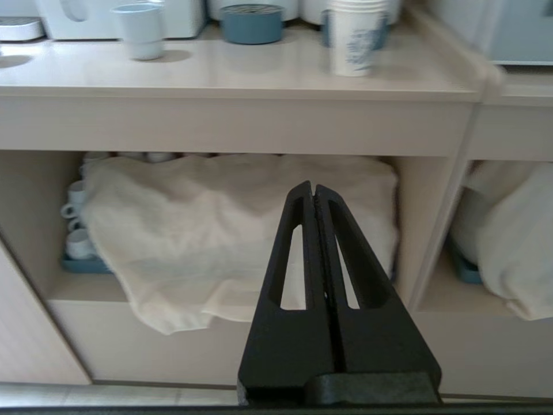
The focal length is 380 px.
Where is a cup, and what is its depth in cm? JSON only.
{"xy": [138, 18], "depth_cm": 57.5}
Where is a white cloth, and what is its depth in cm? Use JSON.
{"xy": [181, 215], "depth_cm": 81.3}
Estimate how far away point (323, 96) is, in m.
0.518
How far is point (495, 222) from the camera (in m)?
0.764
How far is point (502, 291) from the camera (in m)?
0.834
